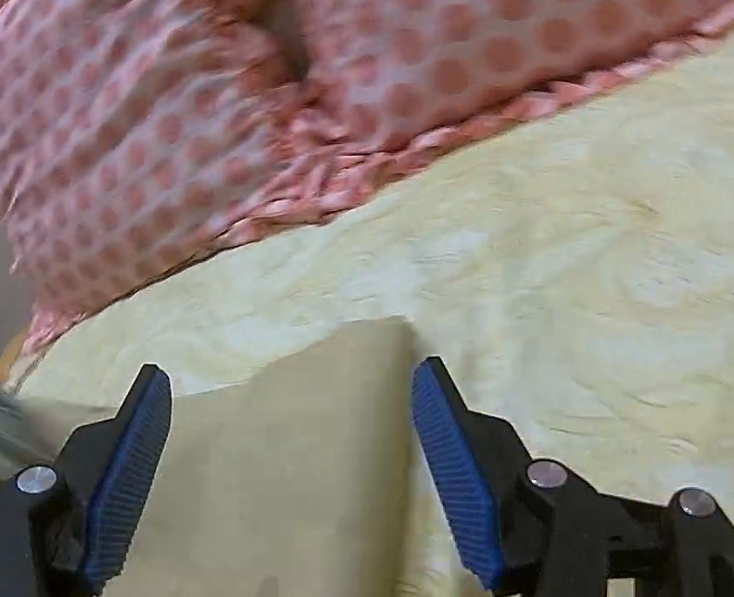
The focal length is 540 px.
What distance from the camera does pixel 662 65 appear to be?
0.33 metres

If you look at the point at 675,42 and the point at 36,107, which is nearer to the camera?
the point at 675,42

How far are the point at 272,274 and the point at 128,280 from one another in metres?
0.23

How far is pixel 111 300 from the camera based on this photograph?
56.8 centimetres

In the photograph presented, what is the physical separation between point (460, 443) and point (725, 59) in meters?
0.35

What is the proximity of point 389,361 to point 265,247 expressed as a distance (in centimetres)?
25.2

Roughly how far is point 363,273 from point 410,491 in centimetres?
17.0

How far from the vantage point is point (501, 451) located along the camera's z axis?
0.09 metres

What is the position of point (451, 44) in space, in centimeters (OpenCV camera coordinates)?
(6.9, -18.9, 37.3)

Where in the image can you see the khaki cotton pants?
[259,551]

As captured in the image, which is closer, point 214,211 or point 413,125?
point 413,125

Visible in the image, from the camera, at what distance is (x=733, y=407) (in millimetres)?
143

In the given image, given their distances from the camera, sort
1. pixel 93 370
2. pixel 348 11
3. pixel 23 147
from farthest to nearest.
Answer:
pixel 23 147 → pixel 93 370 → pixel 348 11

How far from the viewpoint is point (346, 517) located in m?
0.17

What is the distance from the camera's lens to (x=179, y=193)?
1.605 ft

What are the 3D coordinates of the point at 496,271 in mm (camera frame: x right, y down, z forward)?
(66, -13, 268)

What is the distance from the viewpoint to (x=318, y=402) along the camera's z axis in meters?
0.21

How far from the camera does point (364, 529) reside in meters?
0.16
